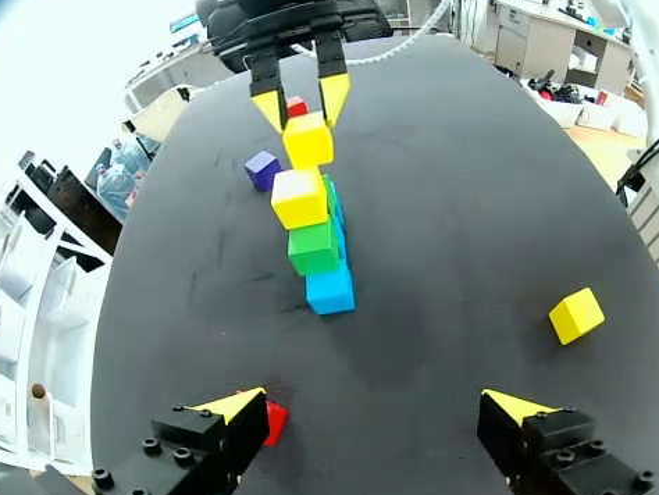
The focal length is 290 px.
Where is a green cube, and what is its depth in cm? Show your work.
Position in the image: (313, 252)
Endpoints: (288, 254), (337, 242)
Apparent size = sqrt((337 - 288)**2 + (254 - 242)**2) = 50 px
Real size ~ 3.3 cm
Distance from the camera = focal length * real size / apparent size = 290 * 3.3 / 50 = 19.1 cm
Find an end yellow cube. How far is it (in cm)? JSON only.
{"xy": [307, 138], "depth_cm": 17.6}
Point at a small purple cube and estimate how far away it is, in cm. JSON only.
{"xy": [264, 166], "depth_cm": 28.1}
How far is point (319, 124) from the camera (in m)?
0.175
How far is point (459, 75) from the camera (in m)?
0.399
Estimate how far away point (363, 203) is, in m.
0.278
